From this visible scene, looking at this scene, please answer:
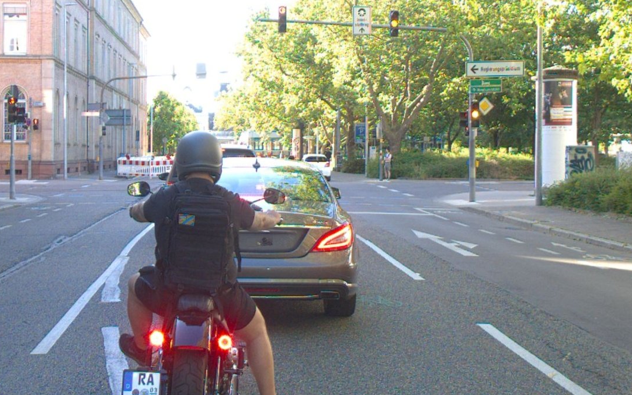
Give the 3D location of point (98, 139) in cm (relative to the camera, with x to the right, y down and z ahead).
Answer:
(-1456, -364, 6227)

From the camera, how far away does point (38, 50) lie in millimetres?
46996

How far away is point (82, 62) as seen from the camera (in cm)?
5671

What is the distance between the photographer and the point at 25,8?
47.0 m

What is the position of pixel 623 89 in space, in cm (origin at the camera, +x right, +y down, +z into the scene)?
(860, -290, 2706)

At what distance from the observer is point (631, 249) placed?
16658 millimetres

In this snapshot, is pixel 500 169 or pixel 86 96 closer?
pixel 500 169

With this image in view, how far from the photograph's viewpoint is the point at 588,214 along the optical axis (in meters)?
23.1

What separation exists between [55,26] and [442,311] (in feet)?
138

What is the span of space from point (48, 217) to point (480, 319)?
15330 mm

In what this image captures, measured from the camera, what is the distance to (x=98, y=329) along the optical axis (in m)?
8.27

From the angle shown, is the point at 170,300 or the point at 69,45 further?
the point at 69,45

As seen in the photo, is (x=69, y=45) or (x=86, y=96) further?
(x=86, y=96)

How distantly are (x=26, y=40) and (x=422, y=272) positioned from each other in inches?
1550

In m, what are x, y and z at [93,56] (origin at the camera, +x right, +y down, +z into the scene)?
(-14.25, -8.60, 59.38)

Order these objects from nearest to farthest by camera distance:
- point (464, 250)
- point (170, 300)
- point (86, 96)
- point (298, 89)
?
point (170, 300), point (464, 250), point (86, 96), point (298, 89)

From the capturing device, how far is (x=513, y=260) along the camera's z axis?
1414 cm

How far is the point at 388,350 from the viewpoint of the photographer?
7557mm

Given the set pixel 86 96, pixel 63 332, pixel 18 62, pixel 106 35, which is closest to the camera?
pixel 63 332

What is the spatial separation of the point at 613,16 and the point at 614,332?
44.7ft

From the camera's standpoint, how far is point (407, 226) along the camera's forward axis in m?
20.3

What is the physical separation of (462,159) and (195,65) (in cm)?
1566

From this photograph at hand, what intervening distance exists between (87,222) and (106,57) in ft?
156
